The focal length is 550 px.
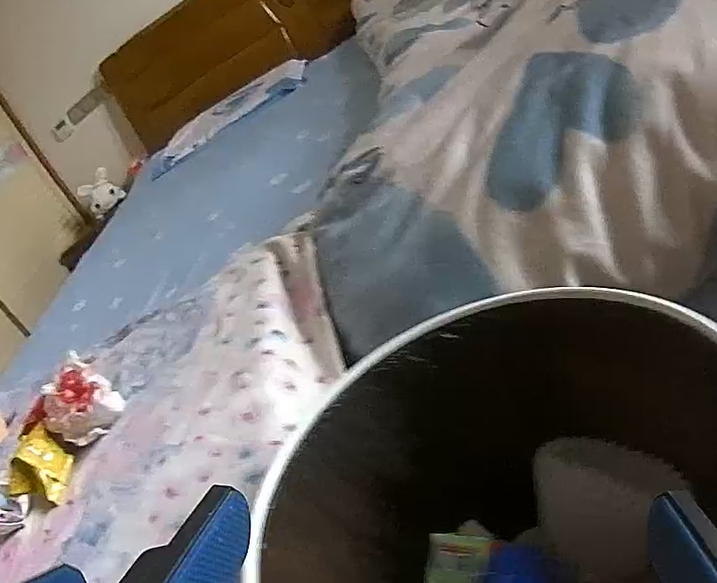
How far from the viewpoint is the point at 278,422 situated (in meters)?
0.298

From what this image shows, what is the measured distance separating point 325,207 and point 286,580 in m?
0.318

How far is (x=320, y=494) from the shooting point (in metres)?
0.230

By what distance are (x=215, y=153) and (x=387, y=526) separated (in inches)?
60.84

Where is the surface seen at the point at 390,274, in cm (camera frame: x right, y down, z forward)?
(2.1, -1.1, 35.5)

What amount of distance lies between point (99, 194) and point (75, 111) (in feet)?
1.643

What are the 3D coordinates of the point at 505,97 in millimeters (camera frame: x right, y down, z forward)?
(106, -149, 385)

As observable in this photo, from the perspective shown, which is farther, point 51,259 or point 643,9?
point 51,259

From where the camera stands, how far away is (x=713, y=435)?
17.4cm

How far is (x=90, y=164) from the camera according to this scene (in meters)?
2.487

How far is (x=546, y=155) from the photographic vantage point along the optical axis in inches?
12.55

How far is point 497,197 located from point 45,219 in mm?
2660

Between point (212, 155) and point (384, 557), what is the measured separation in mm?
1590

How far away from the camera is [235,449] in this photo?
29.4 cm

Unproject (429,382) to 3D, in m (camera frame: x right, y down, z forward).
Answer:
(0.033, 0.043, 0.256)

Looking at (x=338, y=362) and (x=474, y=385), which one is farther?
(x=338, y=362)

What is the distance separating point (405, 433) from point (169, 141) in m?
2.407

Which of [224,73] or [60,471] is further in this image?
[224,73]

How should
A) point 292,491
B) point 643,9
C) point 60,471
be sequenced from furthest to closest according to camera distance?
point 60,471 > point 643,9 > point 292,491

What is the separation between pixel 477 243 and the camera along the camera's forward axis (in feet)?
1.059

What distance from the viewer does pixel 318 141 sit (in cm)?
107.9

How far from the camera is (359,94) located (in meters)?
1.223

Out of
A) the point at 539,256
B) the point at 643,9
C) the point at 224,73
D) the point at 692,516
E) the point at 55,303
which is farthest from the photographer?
the point at 224,73
